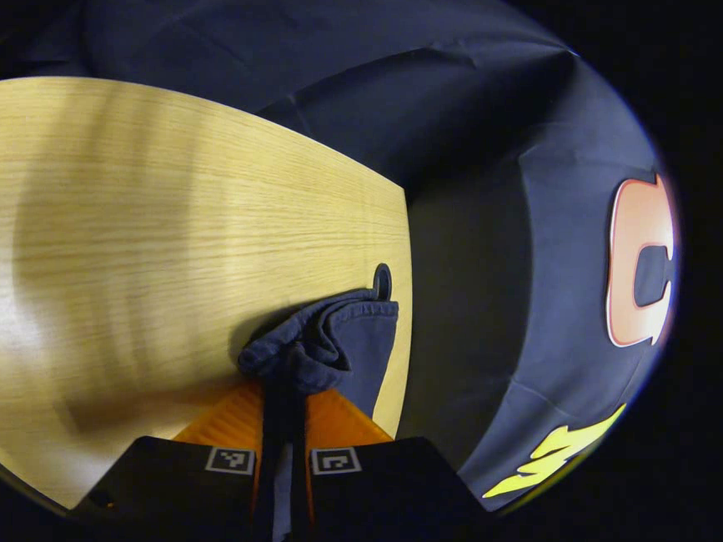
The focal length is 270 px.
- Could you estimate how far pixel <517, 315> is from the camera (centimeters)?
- approx. 32.0 cm
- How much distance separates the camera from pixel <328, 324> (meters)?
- approx. 0.165 m
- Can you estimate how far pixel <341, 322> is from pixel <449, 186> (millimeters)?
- approx. 299 mm
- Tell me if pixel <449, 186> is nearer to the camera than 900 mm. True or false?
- true
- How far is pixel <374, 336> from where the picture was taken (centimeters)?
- approx. 22.8 cm
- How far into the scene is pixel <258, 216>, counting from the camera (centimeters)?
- approx. 13.7 cm
